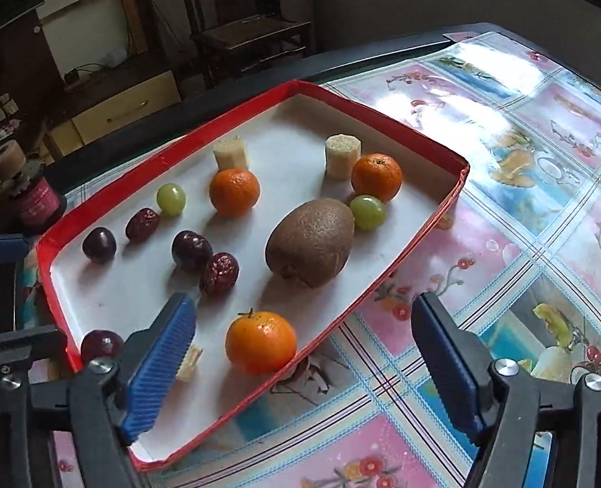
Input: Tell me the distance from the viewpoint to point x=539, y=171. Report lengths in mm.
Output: 259 mm
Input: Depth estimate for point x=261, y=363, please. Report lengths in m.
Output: 0.16 m
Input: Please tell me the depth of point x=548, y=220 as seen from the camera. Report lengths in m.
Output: 0.22 m
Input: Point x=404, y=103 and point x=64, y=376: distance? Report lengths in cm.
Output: 40 cm
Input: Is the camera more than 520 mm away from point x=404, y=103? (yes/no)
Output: No
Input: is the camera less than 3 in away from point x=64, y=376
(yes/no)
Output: No
